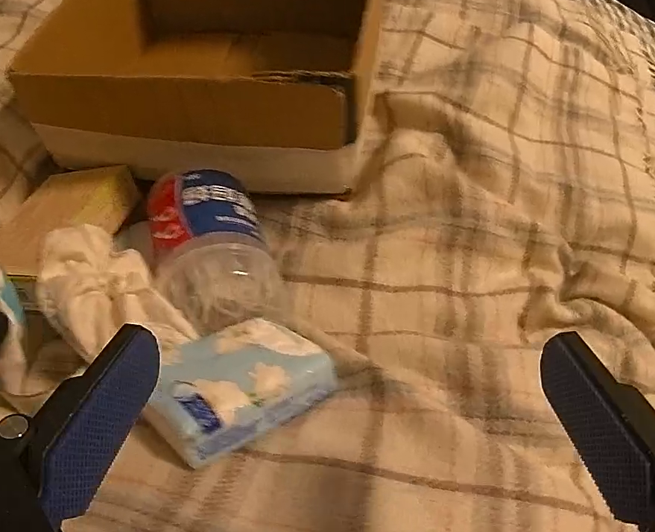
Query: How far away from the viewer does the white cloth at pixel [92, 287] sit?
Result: 19.6 cm
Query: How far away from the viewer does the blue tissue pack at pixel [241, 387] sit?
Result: 17.6 cm
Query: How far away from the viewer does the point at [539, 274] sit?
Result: 27.8 cm
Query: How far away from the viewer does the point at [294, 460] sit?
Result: 17.0 cm
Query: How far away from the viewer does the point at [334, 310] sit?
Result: 25.3 cm
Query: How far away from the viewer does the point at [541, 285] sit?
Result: 27.4 cm
